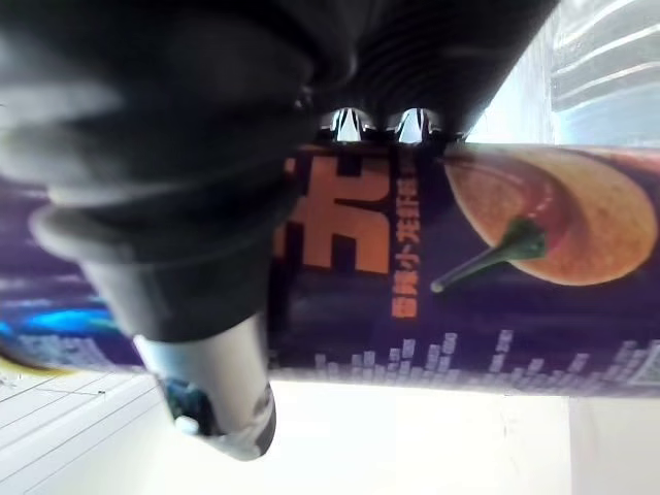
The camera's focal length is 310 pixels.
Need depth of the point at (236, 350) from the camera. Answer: 6.8cm
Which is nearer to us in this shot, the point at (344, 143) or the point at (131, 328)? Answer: the point at (131, 328)
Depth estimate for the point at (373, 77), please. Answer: 7.2cm
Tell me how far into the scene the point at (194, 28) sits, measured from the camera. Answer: 3.8cm
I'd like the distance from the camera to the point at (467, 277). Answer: 7.4cm
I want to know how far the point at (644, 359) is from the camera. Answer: 7.6cm
